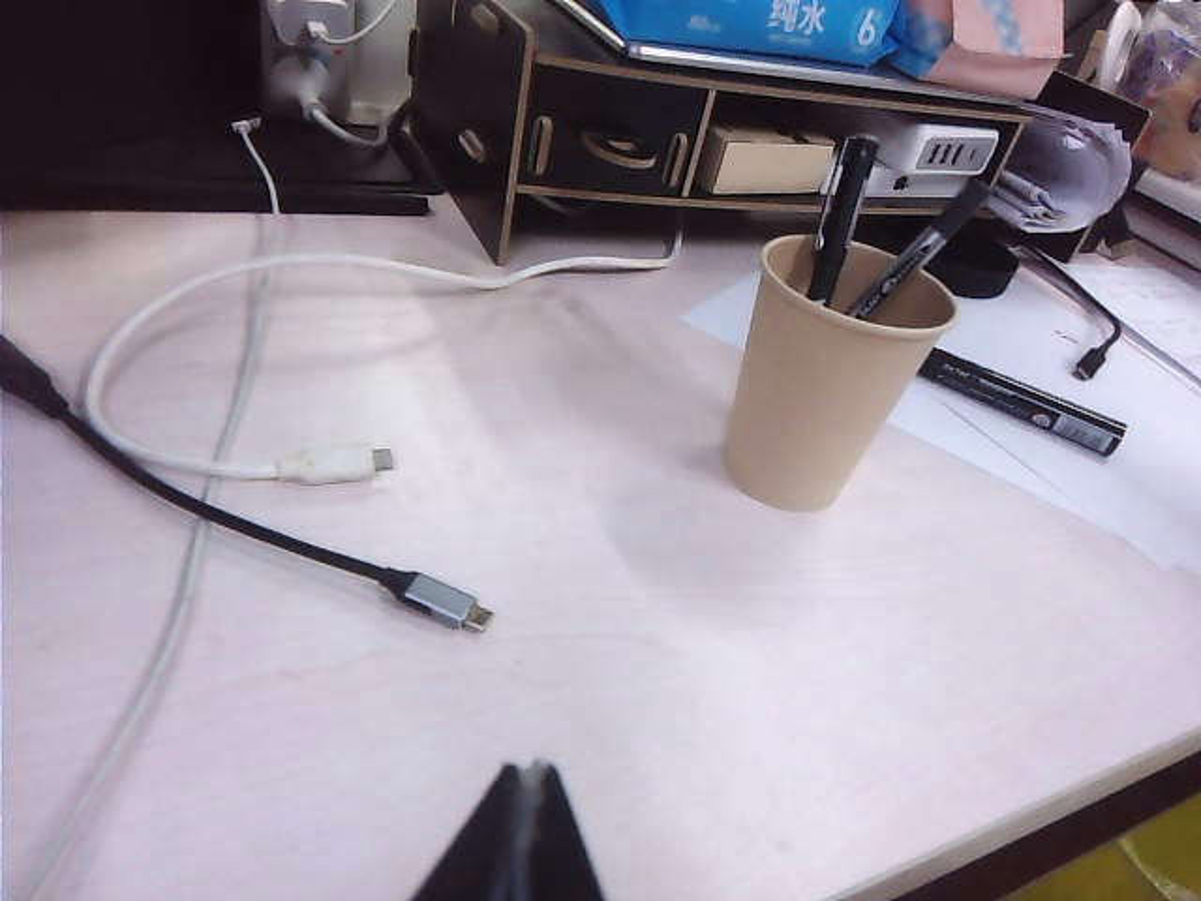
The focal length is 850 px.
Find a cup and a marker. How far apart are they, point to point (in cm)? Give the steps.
Cup: pixel (820, 387), depth ~ 31.0 cm
Marker: pixel (1023, 398), depth ~ 45.1 cm
Gap in the image plane ~ 14.0 cm
Depth gap = 45.1 - 31.0 = 14.1 cm
Total distance = sqrt(gap in the image plane**2 + depth gap**2) = sqrt(14.0**2 + 14.1**2) = 19.9 cm
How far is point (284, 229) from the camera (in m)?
0.454
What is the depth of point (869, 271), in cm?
34.5
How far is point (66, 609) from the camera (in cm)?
24.5
